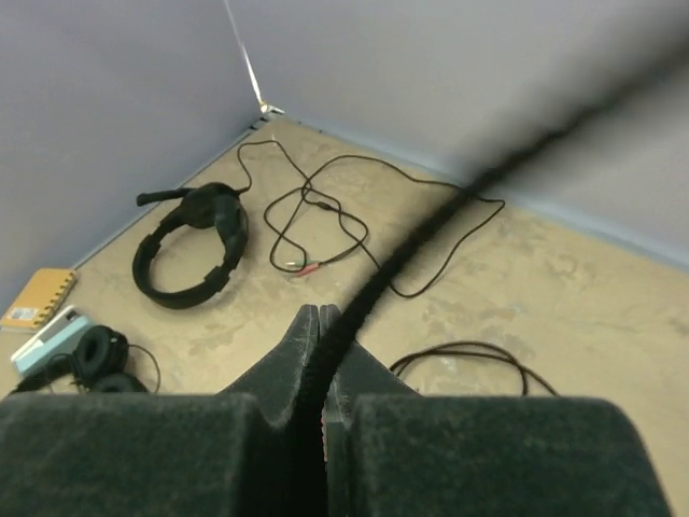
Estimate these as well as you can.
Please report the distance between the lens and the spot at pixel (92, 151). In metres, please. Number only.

0.711

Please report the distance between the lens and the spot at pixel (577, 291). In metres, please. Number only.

0.539

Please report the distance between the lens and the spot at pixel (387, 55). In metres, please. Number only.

0.637

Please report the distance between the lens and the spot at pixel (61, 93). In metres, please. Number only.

0.648

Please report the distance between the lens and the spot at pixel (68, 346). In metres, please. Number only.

0.582

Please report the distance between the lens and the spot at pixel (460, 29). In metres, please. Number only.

0.544

